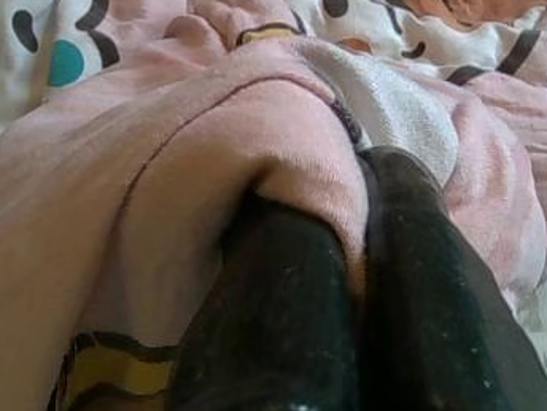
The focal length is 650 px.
**What is the distance between the camera and the surface at (307, 158)?
1: 5 centimetres 2: 7 centimetres 3: 10 centimetres**
2

**What is the distance between the camera and the surface at (406, 43)?
1: 72 centimetres 2: 37 centimetres 3: 141 centimetres**
2

**What is the distance between the camera and the surface at (37, 389)?
1: 5 centimetres 2: 10 centimetres 3: 21 centimetres 4: 2 centimetres**
2

**What is the distance between the camera and the surface at (167, 40)?
1: 32 centimetres 2: 21 centimetres**
1

**What is the distance between the camera and the surface at (51, 282)?
1: 9 centimetres 2: 20 centimetres 3: 6 centimetres 4: 14 centimetres**
1

**What is the distance between the camera and the surface at (514, 325)?
1: 3 centimetres 2: 6 centimetres 3: 1 centimetre**
2

